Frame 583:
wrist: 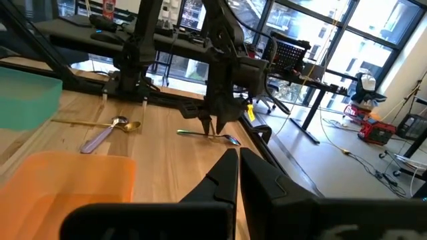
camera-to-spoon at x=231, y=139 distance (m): 0.58
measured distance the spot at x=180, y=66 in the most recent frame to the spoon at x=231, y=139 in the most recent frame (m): 3.10
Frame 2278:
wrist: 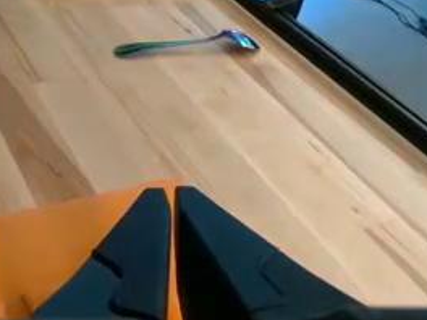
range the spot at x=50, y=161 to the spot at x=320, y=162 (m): 0.23
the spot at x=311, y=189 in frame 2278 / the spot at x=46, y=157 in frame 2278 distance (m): 0.21
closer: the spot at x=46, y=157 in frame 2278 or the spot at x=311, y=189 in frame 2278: spot at x=46, y=157 in frame 2278
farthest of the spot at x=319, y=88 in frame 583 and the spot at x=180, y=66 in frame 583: spot at x=180, y=66 in frame 583
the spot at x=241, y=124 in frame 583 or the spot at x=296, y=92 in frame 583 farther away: spot at x=296, y=92 in frame 583
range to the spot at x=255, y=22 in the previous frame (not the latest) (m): 3.44
